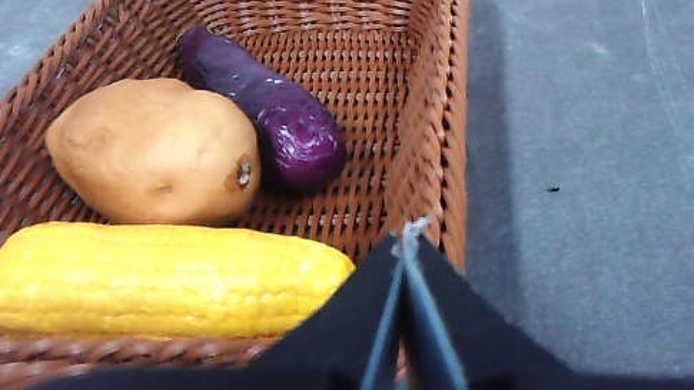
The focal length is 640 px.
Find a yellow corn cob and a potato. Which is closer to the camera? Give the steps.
Yellow corn cob: pixel (62, 277), depth ≈ 20.5 cm
Potato: pixel (153, 152), depth ≈ 22.6 cm
Compare the depths: 20.5 < 22.6
Closer: yellow corn cob
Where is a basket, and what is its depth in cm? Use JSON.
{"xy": [354, 10], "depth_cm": 38.8}
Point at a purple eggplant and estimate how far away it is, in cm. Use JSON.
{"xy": [304, 149], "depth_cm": 25.7}
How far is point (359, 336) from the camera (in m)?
0.088
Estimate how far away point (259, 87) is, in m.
0.275
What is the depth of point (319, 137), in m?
0.260
